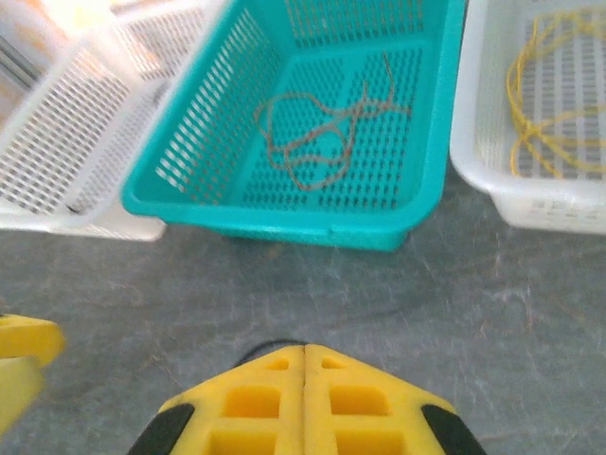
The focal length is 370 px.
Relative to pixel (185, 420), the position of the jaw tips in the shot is higher.
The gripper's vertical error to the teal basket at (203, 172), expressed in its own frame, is 47 millimetres down.
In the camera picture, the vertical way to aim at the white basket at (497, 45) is up.
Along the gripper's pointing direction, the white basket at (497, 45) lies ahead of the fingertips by 280 millimetres.
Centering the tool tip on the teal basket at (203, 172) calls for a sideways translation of 108 millimetres left.
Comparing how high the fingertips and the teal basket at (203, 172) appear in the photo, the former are lower.
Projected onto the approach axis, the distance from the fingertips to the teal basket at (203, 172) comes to 298 millimetres.
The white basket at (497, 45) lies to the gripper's right.
